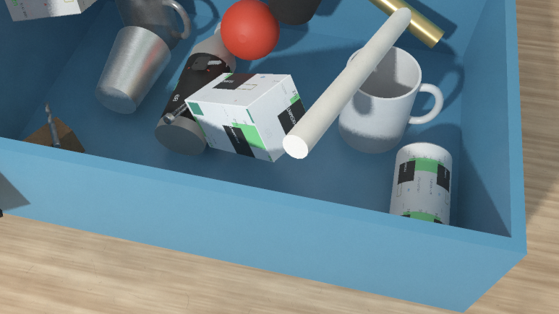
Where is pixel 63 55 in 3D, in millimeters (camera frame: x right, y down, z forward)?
(-317, -148, 721)

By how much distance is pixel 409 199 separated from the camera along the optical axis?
0.529 meters

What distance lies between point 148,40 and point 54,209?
0.825ft

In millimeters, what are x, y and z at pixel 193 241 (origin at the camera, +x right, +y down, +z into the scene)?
(-93, 92, 532)

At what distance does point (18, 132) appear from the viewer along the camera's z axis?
0.657 metres

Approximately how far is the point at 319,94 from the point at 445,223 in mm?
265

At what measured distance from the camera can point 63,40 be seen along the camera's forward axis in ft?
2.347

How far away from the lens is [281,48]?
0.742 meters

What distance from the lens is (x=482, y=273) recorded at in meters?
0.431

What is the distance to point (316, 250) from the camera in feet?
1.559

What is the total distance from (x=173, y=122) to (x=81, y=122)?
16.7 cm

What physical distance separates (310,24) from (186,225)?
397 millimetres

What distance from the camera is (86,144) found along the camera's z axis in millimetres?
652

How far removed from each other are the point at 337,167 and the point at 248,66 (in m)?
0.216

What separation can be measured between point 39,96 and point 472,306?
0.619 meters

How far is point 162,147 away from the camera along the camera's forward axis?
64.7 cm

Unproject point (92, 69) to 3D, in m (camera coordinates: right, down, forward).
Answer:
(-0.276, -0.129, 0.725)

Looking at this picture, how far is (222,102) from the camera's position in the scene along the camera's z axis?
521mm
